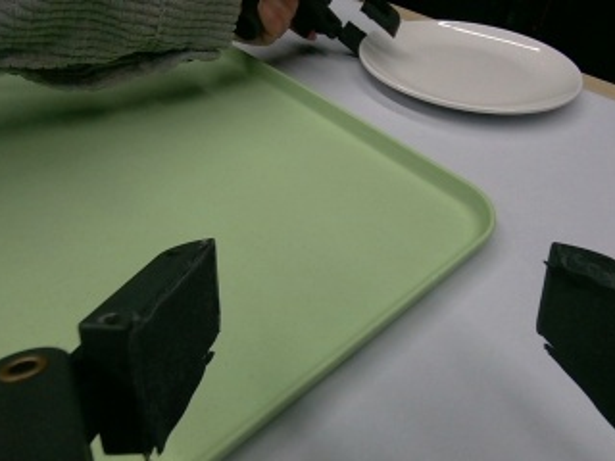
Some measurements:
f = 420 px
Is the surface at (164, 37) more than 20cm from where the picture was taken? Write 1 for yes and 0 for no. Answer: 1
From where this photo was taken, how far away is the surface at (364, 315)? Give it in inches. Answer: 7.6in
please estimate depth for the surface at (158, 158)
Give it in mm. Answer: 281mm
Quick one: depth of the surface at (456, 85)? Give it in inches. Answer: 14.3in
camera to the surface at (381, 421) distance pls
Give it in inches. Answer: 6.4in
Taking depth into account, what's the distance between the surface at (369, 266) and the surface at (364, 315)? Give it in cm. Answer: 3.1cm
